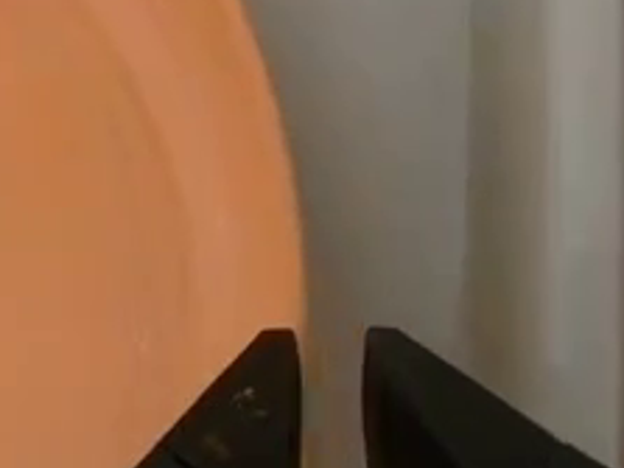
Prompt: Let me know the depth of the point at (65,197). In millimetres, please. Roughly is fine. Format: JSON
Response: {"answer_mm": 161}

Prompt: Tell me the distance from the camera to the point at (146,340). In millimetres, please. Roughly is fine. Format: JSON
Response: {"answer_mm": 154}

Prompt: What is the distance between the camera and the point at (34,273)? In millimetres, please. Roughly is fine. Format: JSON
Response: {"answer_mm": 162}

Prompt: please estimate depth for the point at (239,441)
In millimetres, please. Roughly is fine. Format: JSON
Response: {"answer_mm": 75}

Prompt: Could you work out the distance between the point at (437,189) and the point at (146,340)? In millimetres, please. Roughly is fine. Format: JSON
Response: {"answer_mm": 58}

